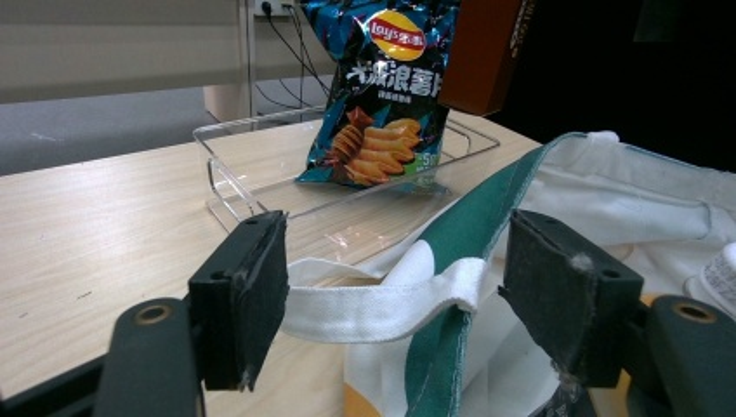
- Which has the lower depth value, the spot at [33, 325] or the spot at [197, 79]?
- the spot at [33, 325]
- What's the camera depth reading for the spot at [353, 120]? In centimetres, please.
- 36.1 centimetres
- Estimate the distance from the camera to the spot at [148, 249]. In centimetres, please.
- 31.0 centimetres
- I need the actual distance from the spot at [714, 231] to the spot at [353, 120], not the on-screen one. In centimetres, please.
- 29.2 centimetres
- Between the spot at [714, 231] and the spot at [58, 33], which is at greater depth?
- the spot at [58, 33]
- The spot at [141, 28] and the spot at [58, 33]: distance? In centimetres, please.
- 23.6 centimetres
